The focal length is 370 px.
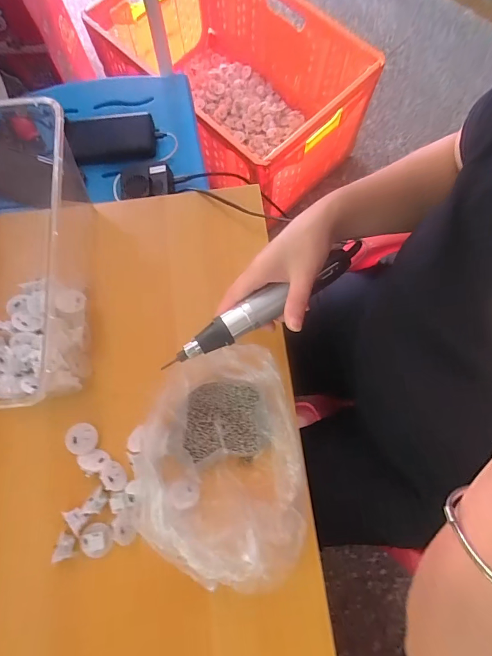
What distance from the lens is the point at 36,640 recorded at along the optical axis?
431 mm

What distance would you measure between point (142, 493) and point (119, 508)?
0.063 metres

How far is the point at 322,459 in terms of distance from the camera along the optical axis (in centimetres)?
48.8

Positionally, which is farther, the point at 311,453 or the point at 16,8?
the point at 16,8

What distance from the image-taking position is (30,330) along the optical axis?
436mm

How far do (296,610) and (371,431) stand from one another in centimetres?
23.5

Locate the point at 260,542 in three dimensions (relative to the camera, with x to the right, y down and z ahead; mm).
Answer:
(14, 210, 362)

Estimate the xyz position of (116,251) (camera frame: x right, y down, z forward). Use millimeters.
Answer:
(-191, -113, 544)

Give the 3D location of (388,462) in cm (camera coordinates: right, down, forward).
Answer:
(18.3, 17.3, 47.4)

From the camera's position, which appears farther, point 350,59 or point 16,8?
point 350,59

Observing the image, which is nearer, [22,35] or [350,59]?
[22,35]

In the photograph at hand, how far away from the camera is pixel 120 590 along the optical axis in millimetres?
467

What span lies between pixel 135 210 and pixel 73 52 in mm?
958

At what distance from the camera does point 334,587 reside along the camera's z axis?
0.863m

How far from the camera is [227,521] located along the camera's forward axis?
375mm

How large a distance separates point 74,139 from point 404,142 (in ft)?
4.208

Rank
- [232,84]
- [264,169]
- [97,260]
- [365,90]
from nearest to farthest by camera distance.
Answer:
[97,260] < [264,169] < [365,90] < [232,84]

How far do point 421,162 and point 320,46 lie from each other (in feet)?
3.231

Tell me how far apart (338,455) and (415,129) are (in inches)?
59.80

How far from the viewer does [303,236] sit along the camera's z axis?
1.119 feet

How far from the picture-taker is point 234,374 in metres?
0.429

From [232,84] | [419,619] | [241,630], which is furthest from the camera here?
[232,84]

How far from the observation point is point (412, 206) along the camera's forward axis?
1.309 feet
